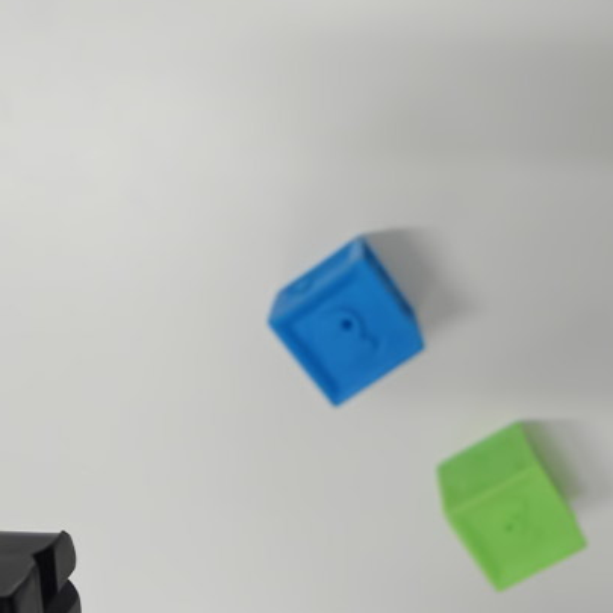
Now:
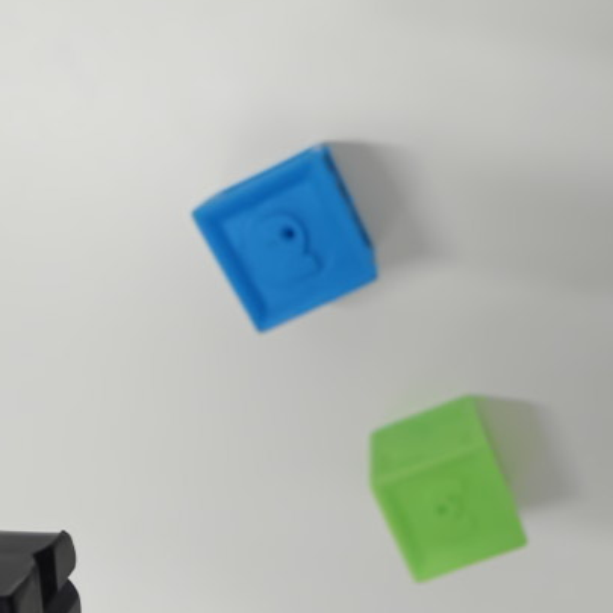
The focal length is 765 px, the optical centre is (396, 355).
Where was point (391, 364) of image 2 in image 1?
[445, 407]
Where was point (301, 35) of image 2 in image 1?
[329, 154]
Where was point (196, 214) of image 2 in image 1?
[270, 321]
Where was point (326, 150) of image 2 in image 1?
[365, 247]
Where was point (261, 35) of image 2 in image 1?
[296, 160]
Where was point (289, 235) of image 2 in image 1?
[348, 325]
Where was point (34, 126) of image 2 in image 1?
[122, 264]
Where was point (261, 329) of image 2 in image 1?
[335, 403]
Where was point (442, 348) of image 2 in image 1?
[487, 388]
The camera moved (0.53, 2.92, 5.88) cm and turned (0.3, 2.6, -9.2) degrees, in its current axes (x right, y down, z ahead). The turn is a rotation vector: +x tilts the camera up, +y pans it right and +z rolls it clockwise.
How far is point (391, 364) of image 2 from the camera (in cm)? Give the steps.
Match in image 1: (445, 407)
Lens distortion: small
Without the rotation = (445, 407) rotated by (-0.3, -2.6, 9.2) degrees = (401, 415)
Disparity in y = 415 - 364 = 51 px
Pixels from centre = 415 - 355 = 60 px
Depth = (focal length · move down - pixels from centre · move ahead) / disparity = (765 · 2.92 - 60 · 5.88) / 51 = (2233.8 - 352.8) / 51 = 1881 / 51 = 36.9 cm
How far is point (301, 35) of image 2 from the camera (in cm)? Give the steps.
Match in image 1: (329, 154)
Lens distortion: small
Without the rotation = (329, 154) rotated by (-0.3, -2.6, 9.2) degrees = (327, 147)
Disparity in y = 147 - 35 = 112 px
Pixels from centre = 147 - 355 = -208 px
Depth = (focal length · move down - pixels from centre · move ahead) / disparity = (765 · 2.92 - (-208) · 5.88) / 112 = (2233.8 - (-1223.04)) / 112 = 3456.84 / 112 = 30.9 cm
